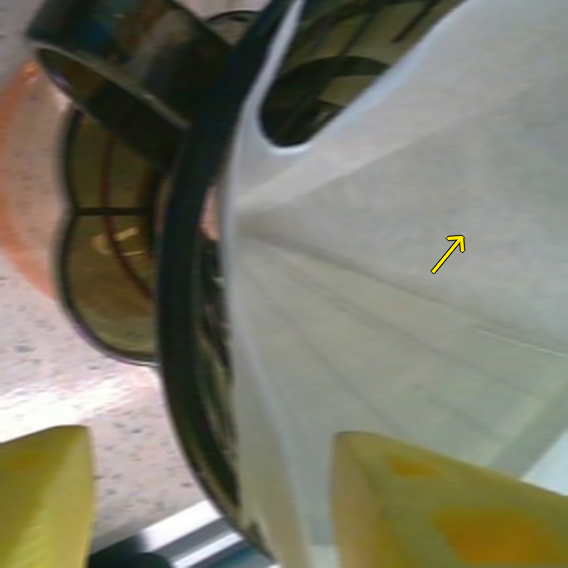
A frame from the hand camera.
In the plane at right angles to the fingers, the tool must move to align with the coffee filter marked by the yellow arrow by 4.8 centimetres to the right and 1.0 centimetres up.
